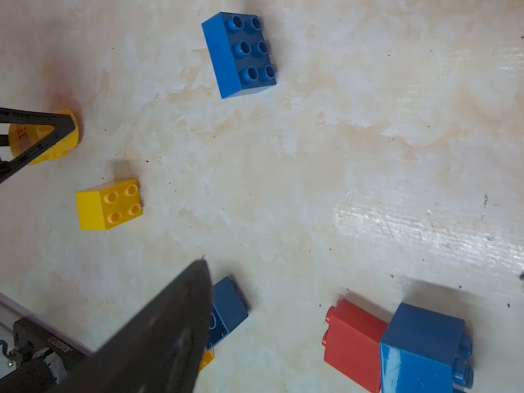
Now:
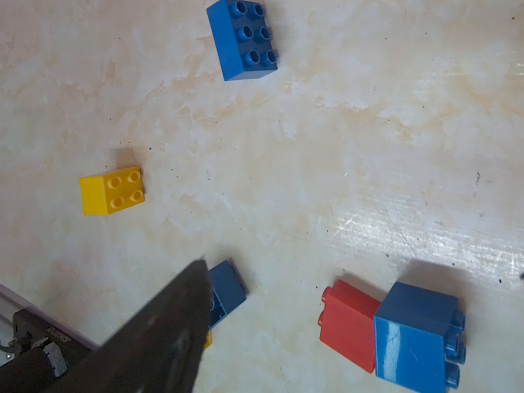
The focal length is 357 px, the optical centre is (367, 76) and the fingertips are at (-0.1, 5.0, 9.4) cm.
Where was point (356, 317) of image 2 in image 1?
[361, 338]
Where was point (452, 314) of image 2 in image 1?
[459, 337]
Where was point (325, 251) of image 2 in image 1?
[329, 270]
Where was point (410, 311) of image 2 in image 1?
[415, 333]
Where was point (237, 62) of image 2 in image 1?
[235, 79]
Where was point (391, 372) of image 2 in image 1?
out of view
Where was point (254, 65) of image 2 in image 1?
[252, 82]
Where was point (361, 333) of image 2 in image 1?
[366, 354]
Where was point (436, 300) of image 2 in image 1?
[443, 322]
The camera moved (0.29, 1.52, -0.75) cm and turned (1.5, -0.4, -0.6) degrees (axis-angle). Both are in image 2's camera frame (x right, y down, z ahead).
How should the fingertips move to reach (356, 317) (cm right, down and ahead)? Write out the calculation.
Same point in image 1: (361, 338)
Lens distortion: small
Corrected for the turn = (361, 338) rotated by (-1.5, 0.4, 0.6) degrees = (361, 353)
Disparity in y = 353 − 317 = 36 px
Pixels from centre = 353 − 76 = 277 px
Depth = (focal length × move down − pixels from centre × move ahead) / disparity = (357 × 1.52 − 277 × (-0.75)) / 36 = (542.64 − (-207.75)) / 36 = 750.39 / 36 = 20.8 cm
Right of the camera ≈ -0.7 cm
Down from the camera ≈ 13.1 cm
Offset = (right, down, depth) − fingertips = (-0.7, 13.1, 20.8) − (-0.1, 5.0, 9.4) = (-0.6, 8.1, 11.4) cm
Between the fingers? no
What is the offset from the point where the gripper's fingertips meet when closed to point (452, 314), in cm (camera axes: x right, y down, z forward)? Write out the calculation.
Same point in image 1: (459, 337)
Lens distortion: small
Corrected for the turn = (459, 337) rotated by (-1.5, 0.4, 0.6) degrees = (461, 353)
Disparity in y = 353 − 314 = 39 px
Pixels from centre = 353 − 76 = 277 px
Depth = (focal length × move down − pixels from centre × move ahead) / disparity = (357 × 1.52 − 277 × (-0.75)) / 39 = (542.64 − (-207.75)) / 39 = 750.39 / 39 = 19.2 cm
Right of the camera ≈ 4.6 cm
Down from the camera ≈ 12.0 cm
Offset = (right, down, depth) − fingertips = (4.6, 12.0, 19.2) − (-0.1, 5.0, 9.4) = (4.7, 7.0, 9.8) cm
Between the fingers? no
